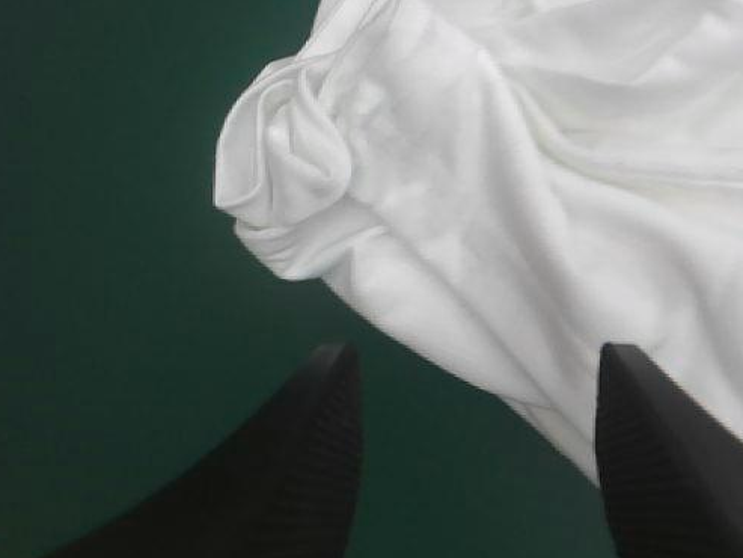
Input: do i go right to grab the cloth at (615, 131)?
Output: Yes.
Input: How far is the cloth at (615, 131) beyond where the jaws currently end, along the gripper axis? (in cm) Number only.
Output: 10.2
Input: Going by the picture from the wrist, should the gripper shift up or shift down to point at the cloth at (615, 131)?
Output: up
